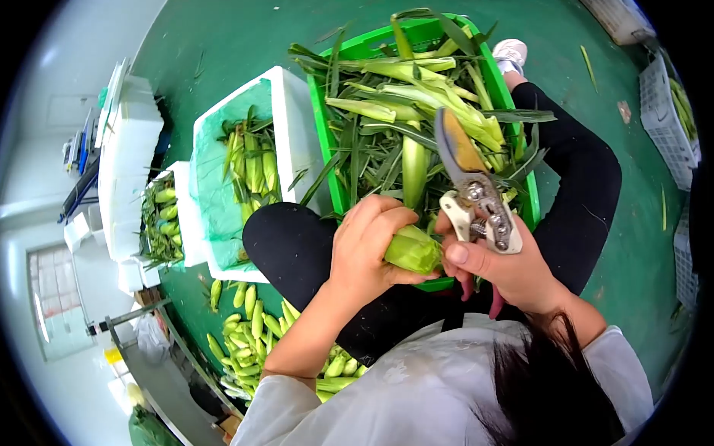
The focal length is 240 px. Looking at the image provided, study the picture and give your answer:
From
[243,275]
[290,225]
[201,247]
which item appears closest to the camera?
[290,225]

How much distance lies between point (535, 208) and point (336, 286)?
1.316 ft

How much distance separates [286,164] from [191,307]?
164.8cm

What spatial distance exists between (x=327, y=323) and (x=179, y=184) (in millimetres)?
853

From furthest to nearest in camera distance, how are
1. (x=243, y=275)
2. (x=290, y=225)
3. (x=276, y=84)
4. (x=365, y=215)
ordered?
(x=243, y=275) → (x=276, y=84) → (x=290, y=225) → (x=365, y=215)

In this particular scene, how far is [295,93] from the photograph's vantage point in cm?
56.7

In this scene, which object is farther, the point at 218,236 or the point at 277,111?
the point at 218,236

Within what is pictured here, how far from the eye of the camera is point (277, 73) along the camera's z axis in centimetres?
50.3

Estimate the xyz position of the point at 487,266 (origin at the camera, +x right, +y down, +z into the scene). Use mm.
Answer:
(96, 32, 151)

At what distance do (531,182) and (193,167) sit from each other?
0.97 meters

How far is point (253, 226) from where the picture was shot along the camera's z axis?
1.216ft

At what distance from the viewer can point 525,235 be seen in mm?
154

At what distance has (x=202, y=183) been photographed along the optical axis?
0.70 metres

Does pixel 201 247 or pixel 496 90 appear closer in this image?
pixel 496 90

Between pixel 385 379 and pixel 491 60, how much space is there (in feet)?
1.89

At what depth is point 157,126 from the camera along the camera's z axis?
1.03 meters

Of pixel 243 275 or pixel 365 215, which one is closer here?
pixel 365 215

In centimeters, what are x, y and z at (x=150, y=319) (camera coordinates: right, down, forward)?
(-199.5, 94.9, 145.2)

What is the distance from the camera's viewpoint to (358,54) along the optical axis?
1.555 ft

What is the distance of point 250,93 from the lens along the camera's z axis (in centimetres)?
56.8

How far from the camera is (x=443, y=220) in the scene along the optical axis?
187 mm

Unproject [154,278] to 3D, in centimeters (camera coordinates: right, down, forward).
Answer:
(-191.9, 54.2, 155.4)

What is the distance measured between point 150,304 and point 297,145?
2.23 m
